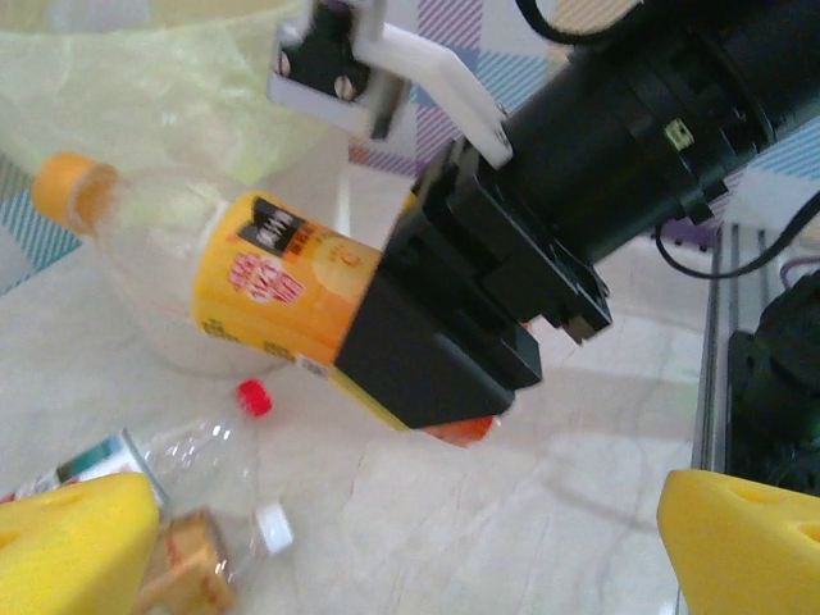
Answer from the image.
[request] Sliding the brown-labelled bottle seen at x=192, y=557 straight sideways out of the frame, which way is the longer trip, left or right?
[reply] Right.
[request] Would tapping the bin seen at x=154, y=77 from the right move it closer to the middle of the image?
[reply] No.
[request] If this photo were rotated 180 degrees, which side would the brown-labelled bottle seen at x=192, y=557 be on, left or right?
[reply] Right.
